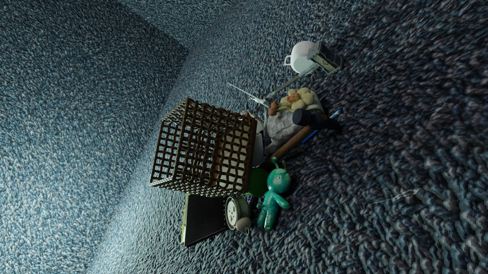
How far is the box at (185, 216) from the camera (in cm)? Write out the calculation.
Opposite edges: (187, 193), (181, 244)
Real size ≈ 20.2 cm
Size in the image = √((187 − 181)² + (244 − 193)²) = 51 px
Focal length ≈ 350 px
Depth = focal length × real size ÷ size in the image = 350 × 20.2 ÷ 51 = 138.6 cm
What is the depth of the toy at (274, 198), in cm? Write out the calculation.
Opposite edges: (285, 163), (265, 229)
Real size ≈ 18.3 cm
Size in the image = √((285 − 265)² + (229 − 163)²) = 69 px
Depth = focal length × real size ÷ size in the image = 350 × 18.3 ÷ 69 = 92.8 cm
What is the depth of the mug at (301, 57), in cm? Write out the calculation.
Opposite edges: (299, 41), (299, 73)
Real size ≈ 10.4 cm
Size in the image = 73 − 41 = 32 px
Depth = focal length × real size ÷ size in the image = 350 × 10.4 ÷ 32 = 113.8 cm
